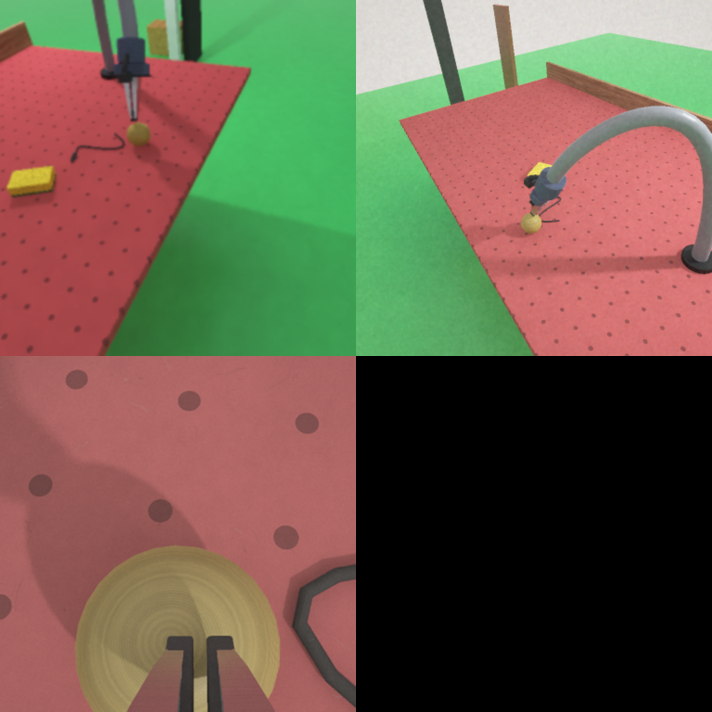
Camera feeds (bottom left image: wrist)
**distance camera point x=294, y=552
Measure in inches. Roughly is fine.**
7 inches

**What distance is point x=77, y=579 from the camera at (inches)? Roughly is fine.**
8 inches

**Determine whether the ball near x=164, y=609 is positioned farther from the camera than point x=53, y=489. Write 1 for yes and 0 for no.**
0

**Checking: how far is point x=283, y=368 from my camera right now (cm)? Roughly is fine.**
21 centimeters

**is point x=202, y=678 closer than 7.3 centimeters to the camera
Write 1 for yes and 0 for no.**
0

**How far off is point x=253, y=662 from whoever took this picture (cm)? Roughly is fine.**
12 centimeters

